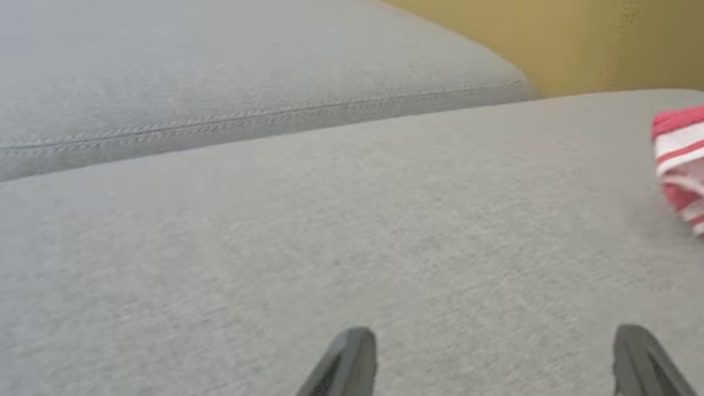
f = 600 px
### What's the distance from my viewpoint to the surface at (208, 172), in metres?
0.309 metres.

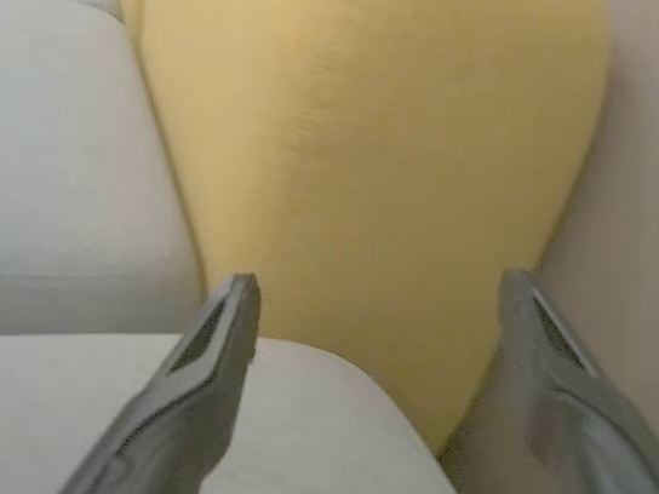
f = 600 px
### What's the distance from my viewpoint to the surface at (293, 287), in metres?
0.511 metres.

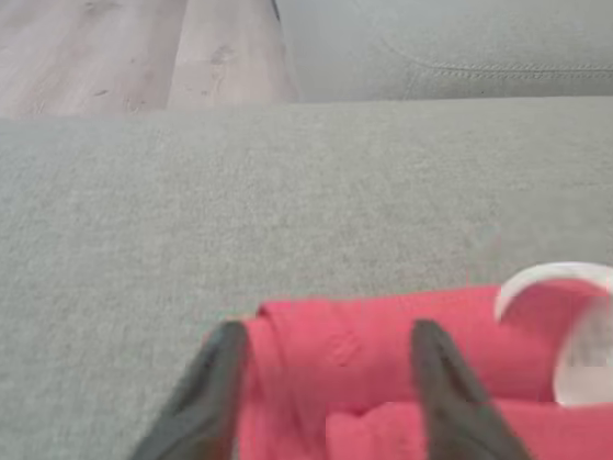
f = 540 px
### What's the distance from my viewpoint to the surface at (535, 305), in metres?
0.140 metres.

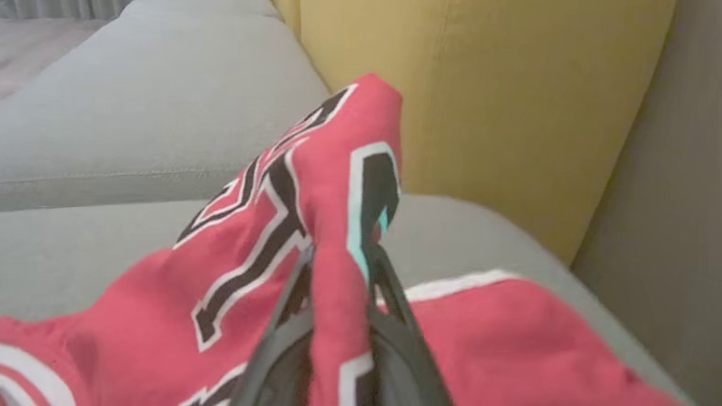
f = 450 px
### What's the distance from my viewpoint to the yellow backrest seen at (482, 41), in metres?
0.477 metres.

